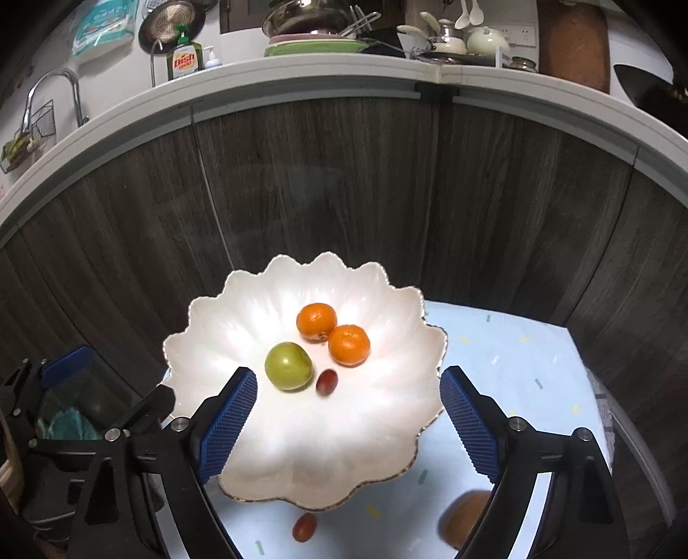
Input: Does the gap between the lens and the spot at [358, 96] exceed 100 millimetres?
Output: Yes.
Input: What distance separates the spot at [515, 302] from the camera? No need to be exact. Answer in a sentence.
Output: The distance between the camera and the spot at [515, 302] comes out to 422 millimetres.
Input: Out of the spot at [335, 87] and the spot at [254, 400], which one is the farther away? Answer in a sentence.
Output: Ranking the spot at [335, 87] and the spot at [254, 400] by depth, the farther comes out as the spot at [335, 87].
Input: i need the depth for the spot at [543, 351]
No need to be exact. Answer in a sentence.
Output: The spot at [543, 351] is at a depth of 278 millimetres.
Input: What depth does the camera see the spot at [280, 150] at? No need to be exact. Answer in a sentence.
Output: The range from the camera to the spot at [280, 150] is 357 millimetres.
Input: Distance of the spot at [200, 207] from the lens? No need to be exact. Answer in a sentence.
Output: The distance between the lens and the spot at [200, 207] is 353 millimetres.
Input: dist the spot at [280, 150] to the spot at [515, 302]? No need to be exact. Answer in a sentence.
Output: Measured in 3D, the distance from the spot at [280, 150] to the spot at [515, 302] is 485 millimetres.
